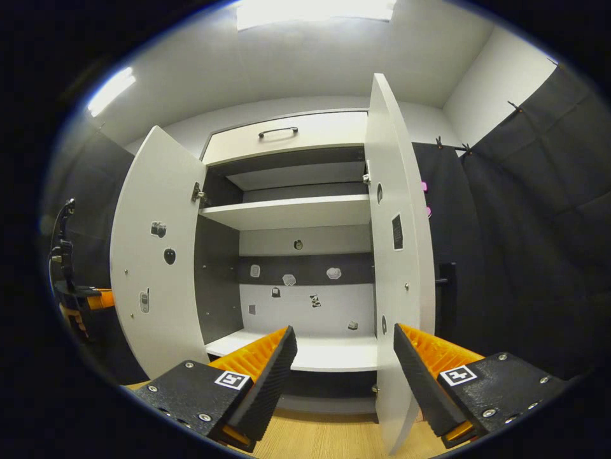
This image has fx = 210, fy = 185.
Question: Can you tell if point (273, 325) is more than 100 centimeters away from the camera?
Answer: No.

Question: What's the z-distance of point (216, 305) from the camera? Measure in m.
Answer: 0.617 meters.

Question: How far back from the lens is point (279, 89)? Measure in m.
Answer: 1.991 meters.

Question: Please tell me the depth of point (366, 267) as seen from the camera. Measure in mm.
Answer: 745 millimeters.

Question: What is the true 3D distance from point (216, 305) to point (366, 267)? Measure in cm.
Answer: 58.0 centimeters.

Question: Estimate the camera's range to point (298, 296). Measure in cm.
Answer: 77.5 centimeters.

